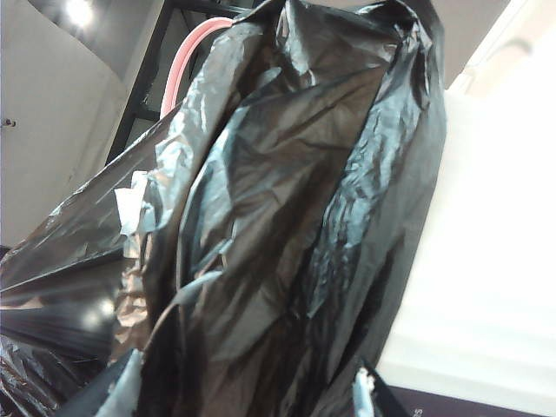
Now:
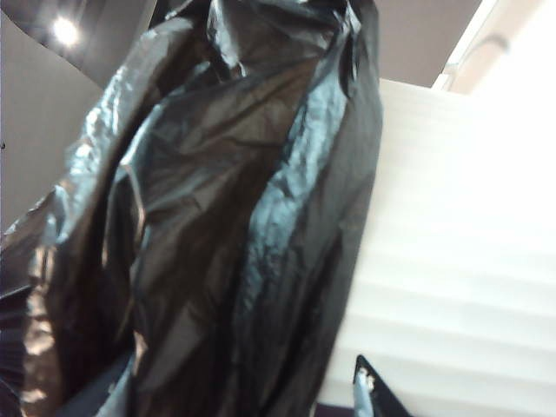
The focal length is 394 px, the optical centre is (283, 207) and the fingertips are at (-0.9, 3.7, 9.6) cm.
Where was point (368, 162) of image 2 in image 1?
[433, 167]
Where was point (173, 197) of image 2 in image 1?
[255, 192]
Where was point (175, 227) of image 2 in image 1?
[259, 218]
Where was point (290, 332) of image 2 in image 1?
[355, 318]
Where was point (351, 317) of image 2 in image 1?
[405, 306]
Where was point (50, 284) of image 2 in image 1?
[149, 265]
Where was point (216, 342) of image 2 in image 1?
[286, 323]
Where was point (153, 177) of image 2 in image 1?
[238, 173]
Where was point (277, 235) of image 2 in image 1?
[351, 231]
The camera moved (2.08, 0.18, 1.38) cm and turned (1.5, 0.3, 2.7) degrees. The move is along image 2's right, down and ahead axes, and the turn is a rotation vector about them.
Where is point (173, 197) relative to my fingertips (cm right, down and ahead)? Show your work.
In image 1: (255, 192)
Lens distortion: small
Corrected for the turn = (255, 192) rotated by (-1.5, -0.3, -2.7) degrees = (253, 204)
Shift in x = 253 − 173 = 80 px
Pixels from centre = 253 − 283 = -30 px
Depth = (focal length × move right − pixels from centre × move ahead) / shift = (394 × 2.08 − (-30) × 1.38) / 80 = (819.52 − (-41.4)) / 80 = 860.92 / 80 = 10.8 cm
Right of the camera = (x − centre x) × depth / focal length = (173 − 283) × 10.8 / 394 = -3.0 cm
Down from the camera = (y − centre y) × depth / focal length = (197 − 207) × 10.8 / 394 = -0.3 cm
From the fingertips = (right, down, depth) − fingertips = (-3.0, -0.3, 10.8) − (-0.9, 3.7, 9.6) = (-2.1, -4.0, 1.2) cm
Between the fingers? no
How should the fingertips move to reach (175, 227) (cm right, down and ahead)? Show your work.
In image 1: (259, 218)
Lens distortion: small
Corrected for the turn = (259, 218) rotated by (-1.5, -0.3, -2.7) degrees = (258, 230)
Shift in x = 258 − 175 = 83 px
Pixels from centre = 258 − 283 = -25 px
Depth = (focal length × move right − pixels from centre × move ahead) / shift = (394 × 2.08 − (-25) × 1.38) / 83 = (819.52 − (-34.5)) / 83 = 854.02 / 83 = 10.3 cm
Right of the camera = (x − centre x) × depth / focal length = (175 − 283) × 10.3 / 394 = -2.8 cm
Down from the camera = (y − centre y) × depth / focal length = (227 − 207) × 10.3 / 394 = 0.5 cm
From the fingertips = (right, down, depth) − fingertips = (-2.8, 0.5, 10.3) − (-0.9, 3.7, 9.6) = (-1.9, -3.2, 0.7) cm
Between the fingers? no
